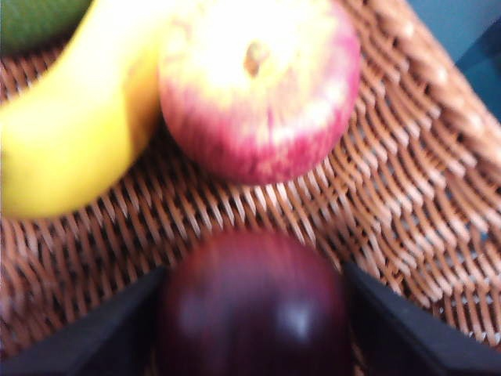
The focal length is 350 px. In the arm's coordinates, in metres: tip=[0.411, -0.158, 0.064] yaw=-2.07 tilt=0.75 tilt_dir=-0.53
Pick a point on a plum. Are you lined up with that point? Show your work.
Plum: pixel (254, 306)
Where the gripper would land if lowered straight down: (259, 273)
Gap right in the image ≈ -0.002 m
Gap up in the image ≈ -0.013 m
Image right, in the arm's axes = (cos(yaw), sin(yaw)) = (cos(-2.07), sin(-2.07)) = (-0.479, -0.878)
Image up, in the arm's axes = (-sin(yaw), cos(yaw)) = (0.878, -0.479)
Move = gap right * image right + gap up * image up = -0.002 * (-0.479, -0.878) + (-0.013) * (0.878, -0.479) = (-0.010, 0.008) m
Goal = tip + move = (0.411, -0.158) + (-0.010, 0.008) = (0.401, -0.150) m
Distance to move = sqrt((-0.010)^2 + 0.008^2) = 0.013 m
Lined up (within 0.02 m)? 0.013 < 0.02, so yes
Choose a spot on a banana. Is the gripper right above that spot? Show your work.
Banana: pixel (79, 133)
Where the gripper would land if lowered straight down: (259, 273)
Gap right in the image ≈ -0.054 m
Gap up in the image ≈ 0.036 m
Image right, in the arm's axes = (cos(yaw), sin(yaw)) = (cos(-2.07), sin(-2.07)) = (-0.479, -0.878)
Image up, in the arm's axes = (-sin(yaw), cos(yaw)) = (0.878, -0.479)
Move = gap right * image right + gap up * image up = -0.054 * (-0.479, -0.878) + 0.036 * (0.878, -0.479) = (0.057, 0.030) m
Goal = tip + move = (0.411, -0.158) + (0.057, 0.030) = (0.468, -0.128) m
Distance to move = sqrt(0.057^2 + 0.030^2) = 0.064 m
Lined up (within 0.02 m)? 0.064 >= 0.02, so no
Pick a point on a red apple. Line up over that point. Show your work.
Red apple: pixel (258, 87)
Where the gripper would land if lowered straight down: (259, 273)
Gap right in the image ≈ -0.001 m
Gap up in the image ≈ 0.047 m
Image right, in the arm's axes = (cos(yaw), sin(yaw)) = (cos(-2.07), sin(-2.07)) = (-0.479, -0.878)
Image up, in the arm's axes = (-sin(yaw), cos(yaw)) = (0.878, -0.479)
Move = gap right * image right + gap up * image up = -0.001 * (-0.479, -0.878) + 0.047 * (0.878, -0.479) = (0.042, -0.022) m
Goal = tip + move = (0.411, -0.158) + (0.042, -0.022) = (0.453, -0.180) m
Distance to move = sqrt(0.042^2 + (-0.022)^2) = 0.047 m
Lined up before moving (within 0.02 m)? 0.047 >= 0.02, so no
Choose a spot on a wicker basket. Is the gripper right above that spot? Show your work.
Wicker basket: pixel (407, 180)
Where the gripper would land if lowered straight down: (259, 273)
Gap right in the image ≈ 0.057 m
Gap up in the image ≈ 0.036 m
Image right, in the arm's axes = (cos(yaw), sin(yaw)) = (cos(-2.07), sin(-2.07)) = (-0.479, -0.878)
Image up, in the arm's axes = (-sin(yaw), cos(yaw)) = (0.878, -0.479)
Move = gap right * image right + gap up * image up = 0.057 * (-0.479, -0.878) + 0.036 * (0.878, -0.479) = (0.004, -0.067) m
Goal = tip + move = (0.411, -0.158) + (0.004, -0.067) = (0.415, -0.225) m
Distance to move = sqrt(0.004^2 + (-0.067)^2) = 0.067 m
Lined up (within 0.02 m)? 0.067 >= 0.02, so no
